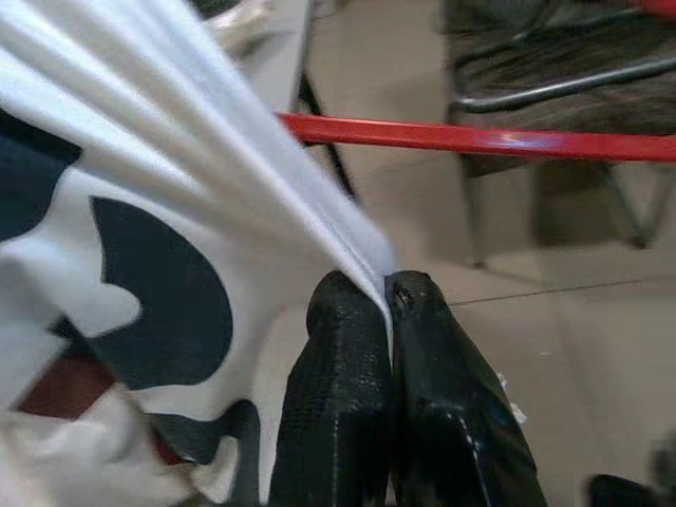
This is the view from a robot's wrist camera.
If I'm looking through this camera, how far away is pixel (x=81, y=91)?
8.5 cm
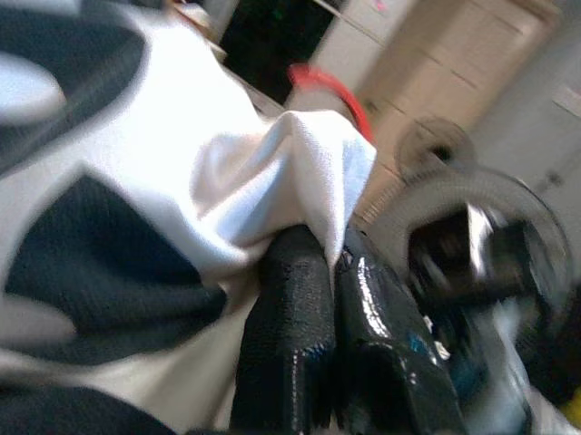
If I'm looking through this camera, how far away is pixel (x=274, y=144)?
8.0 cm
